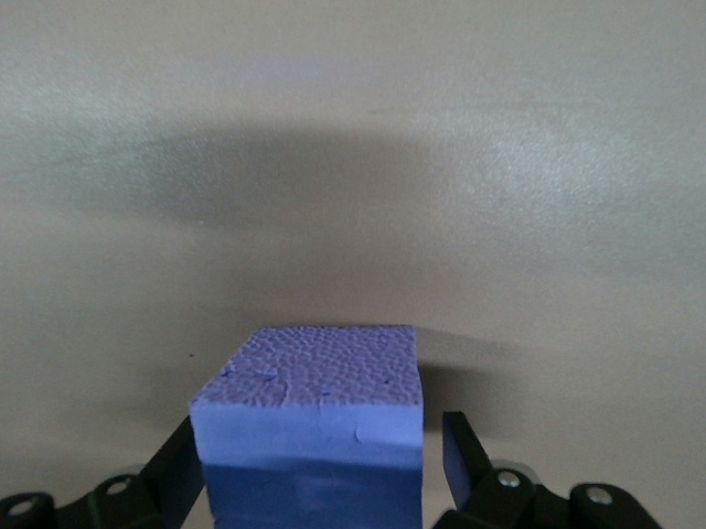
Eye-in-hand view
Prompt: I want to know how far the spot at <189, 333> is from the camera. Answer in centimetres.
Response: 16.8 centimetres

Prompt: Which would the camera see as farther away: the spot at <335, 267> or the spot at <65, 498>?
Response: the spot at <65, 498>

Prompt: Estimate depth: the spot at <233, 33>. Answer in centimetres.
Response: 14.3 centimetres

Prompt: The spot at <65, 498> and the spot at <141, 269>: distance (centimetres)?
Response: 11.8 centimetres

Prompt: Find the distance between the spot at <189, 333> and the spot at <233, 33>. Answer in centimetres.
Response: 11.1 centimetres

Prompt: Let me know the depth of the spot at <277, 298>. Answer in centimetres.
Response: 16.1 centimetres

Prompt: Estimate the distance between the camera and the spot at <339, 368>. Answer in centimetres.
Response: 12.7 centimetres

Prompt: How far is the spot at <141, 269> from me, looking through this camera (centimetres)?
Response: 16.4 centimetres

